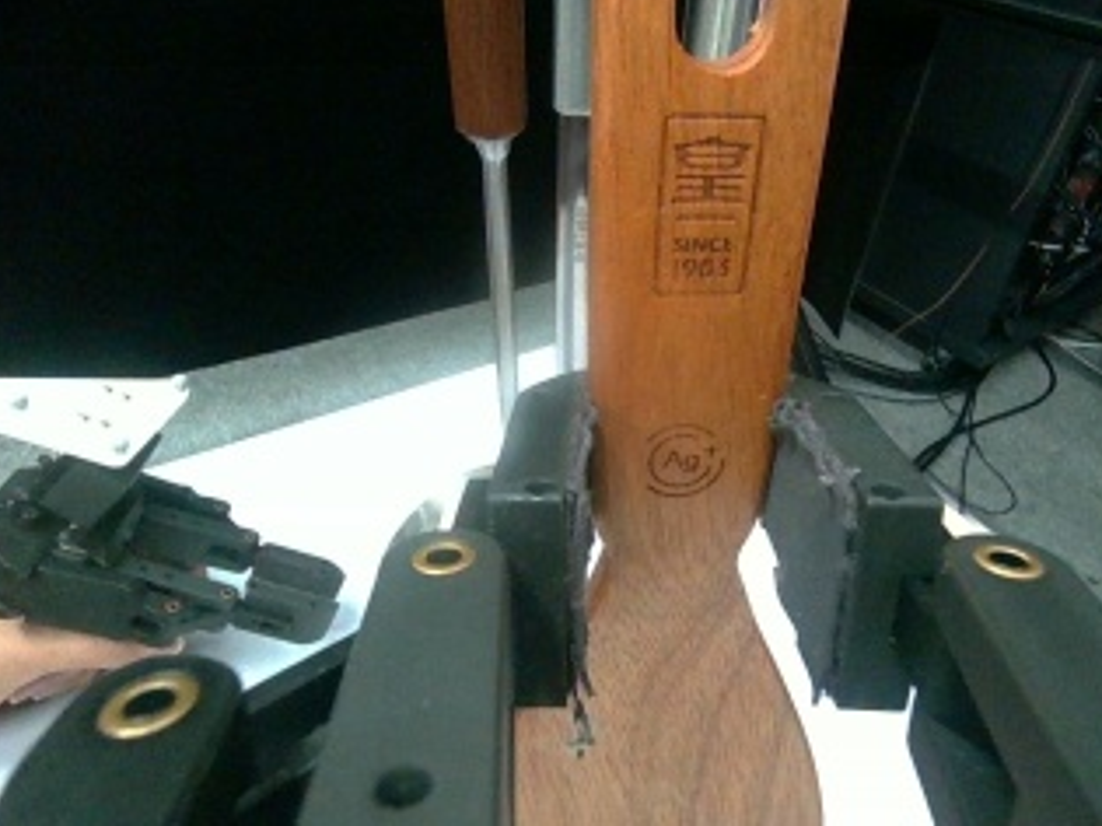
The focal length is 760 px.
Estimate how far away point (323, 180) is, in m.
1.232
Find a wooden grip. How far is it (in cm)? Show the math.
Position in the image: (498, 82)
Endpoints: (448, 63), (521, 61)
Span in the image = sqrt((521 - 448)^2 + (63 - 61)^2) = 73 px
Physical span: about 1.7 cm
Depth = focal length * physical span / span in the image = 760 * 1.7 / 73 = 17.7 cm
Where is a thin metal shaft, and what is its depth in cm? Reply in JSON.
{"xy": [495, 148], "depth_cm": 18.7}
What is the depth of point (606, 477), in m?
0.095
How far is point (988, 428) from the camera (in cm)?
157.9
